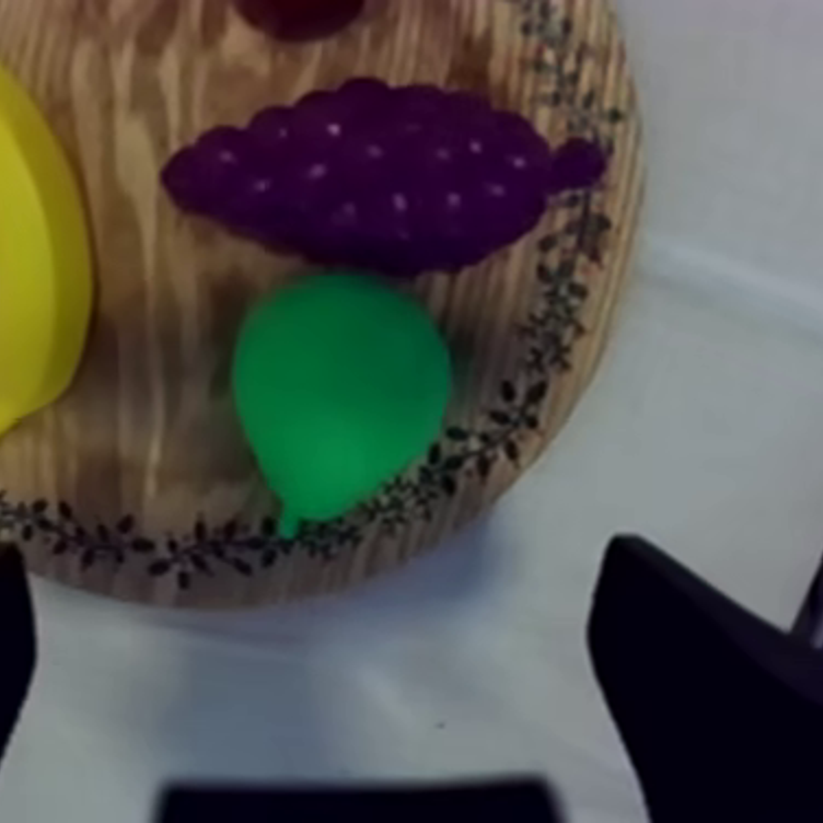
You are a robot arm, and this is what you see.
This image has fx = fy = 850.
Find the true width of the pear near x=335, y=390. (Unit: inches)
2.7 inches
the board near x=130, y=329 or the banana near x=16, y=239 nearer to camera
the banana
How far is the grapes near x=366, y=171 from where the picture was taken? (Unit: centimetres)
23.7 centimetres
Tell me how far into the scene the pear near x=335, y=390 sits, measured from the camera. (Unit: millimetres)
256 millimetres
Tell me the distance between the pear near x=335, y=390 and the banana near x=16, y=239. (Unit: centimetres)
11.8 centimetres
